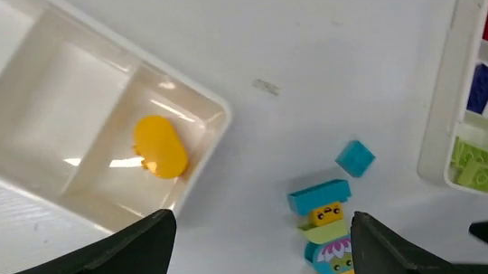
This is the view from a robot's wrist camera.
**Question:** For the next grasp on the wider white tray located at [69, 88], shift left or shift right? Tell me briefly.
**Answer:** That's left.

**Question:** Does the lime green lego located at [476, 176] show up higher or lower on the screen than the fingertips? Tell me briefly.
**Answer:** In the picture, the lime green lego located at [476, 176] appears higher than the fingertips.

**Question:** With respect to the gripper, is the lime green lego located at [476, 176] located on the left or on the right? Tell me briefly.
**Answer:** Hmm, right.

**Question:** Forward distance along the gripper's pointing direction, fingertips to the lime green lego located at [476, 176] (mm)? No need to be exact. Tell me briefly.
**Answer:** Approximately 188 millimeters.

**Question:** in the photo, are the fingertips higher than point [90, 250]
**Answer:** Yes.

